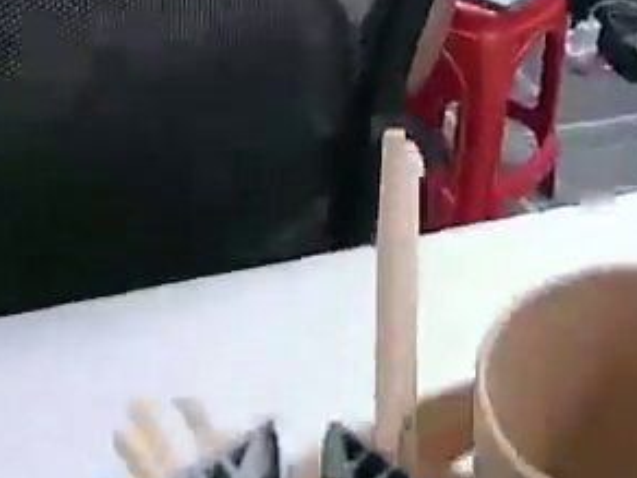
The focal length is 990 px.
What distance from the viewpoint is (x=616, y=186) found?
160.8cm

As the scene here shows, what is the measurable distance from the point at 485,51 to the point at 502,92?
0.072 m

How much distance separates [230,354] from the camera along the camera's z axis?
0.430 m

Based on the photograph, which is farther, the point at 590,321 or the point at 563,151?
the point at 563,151

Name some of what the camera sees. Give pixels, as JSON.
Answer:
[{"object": "upright chopstick", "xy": [395, 280]}]

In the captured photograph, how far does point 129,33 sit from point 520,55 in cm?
88.8

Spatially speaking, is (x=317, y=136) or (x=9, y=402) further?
(x=317, y=136)

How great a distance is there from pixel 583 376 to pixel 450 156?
113.6cm

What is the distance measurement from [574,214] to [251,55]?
196 millimetres

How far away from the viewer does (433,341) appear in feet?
1.455

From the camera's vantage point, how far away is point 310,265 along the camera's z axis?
0.468m

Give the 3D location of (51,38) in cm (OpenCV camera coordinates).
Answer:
(-13.7, -10.3, 51.0)

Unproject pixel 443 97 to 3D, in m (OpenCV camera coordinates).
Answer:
(0.170, -0.192, 1.344)

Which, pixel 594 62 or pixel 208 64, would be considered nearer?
pixel 208 64

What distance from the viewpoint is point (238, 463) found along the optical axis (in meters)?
0.118

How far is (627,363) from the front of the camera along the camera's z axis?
0.235 meters

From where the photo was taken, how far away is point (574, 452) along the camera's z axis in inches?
9.83

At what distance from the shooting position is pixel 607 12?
1958 mm
